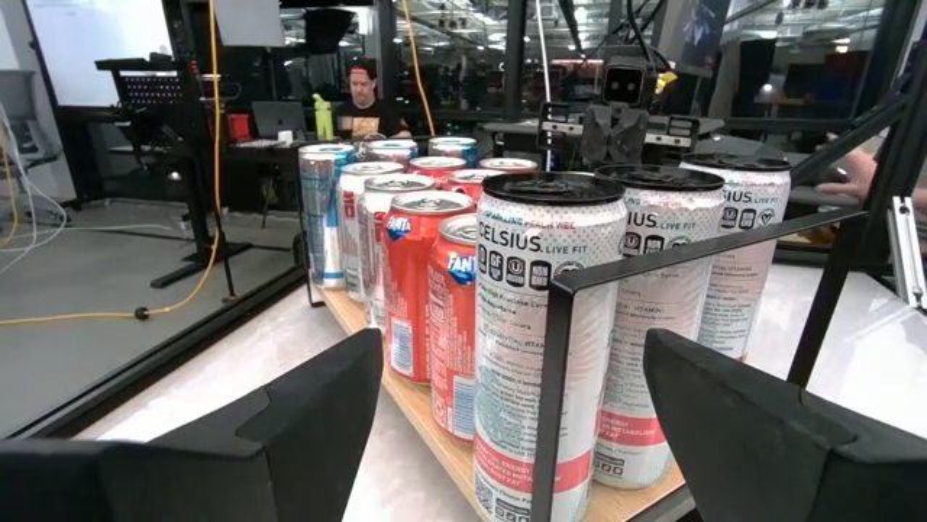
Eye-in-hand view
[INFO] gripper approach distance the zero-sugar can at x=420, y=209: 18cm.
[INFO] forward reach from the jaw tips to the soda can at x=452, y=263: 12cm.
[INFO] left or right from the gripper to the zero-sugar can at x=420, y=209: Left.
[INFO] the soda can at x=452, y=263 lateral side vs the fingertips: Left.
